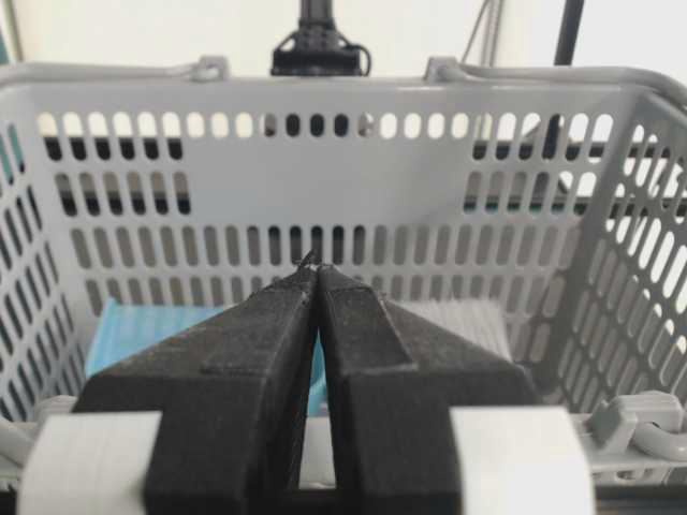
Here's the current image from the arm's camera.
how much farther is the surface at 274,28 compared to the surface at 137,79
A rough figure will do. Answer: 0.64m
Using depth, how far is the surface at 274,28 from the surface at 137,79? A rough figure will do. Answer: 0.68m
